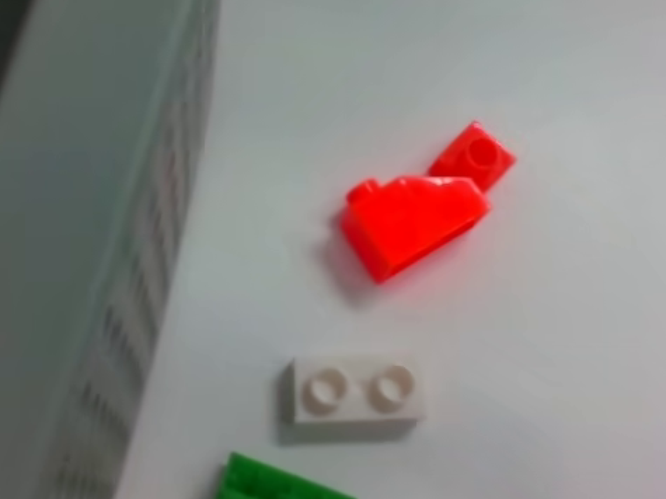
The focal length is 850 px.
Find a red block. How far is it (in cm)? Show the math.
Location: (396, 222)
Opposite edges: (351, 245), (461, 178)
Size in pixels = sqrt((461 - 351)**2 + (245 - 178)**2) = 129 px
Actual size ~ 3.3 cm
Distance = focal length * actual size / size in pixels = 850 * 3.3 / 129 = 21.7 cm
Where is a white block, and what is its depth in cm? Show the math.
Location: (358, 388)
Opposite edges: (293, 390), (422, 386)
Size in pixels = sqrt((422 - 293)**2 + (390 - 386)**2) = 129 px
Actual size ~ 3.0 cm
Distance = focal length * actual size / size in pixels = 850 * 3.0 / 129 = 19.8 cm
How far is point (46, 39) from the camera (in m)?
0.059
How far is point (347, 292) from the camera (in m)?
0.219
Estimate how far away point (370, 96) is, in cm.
23.7
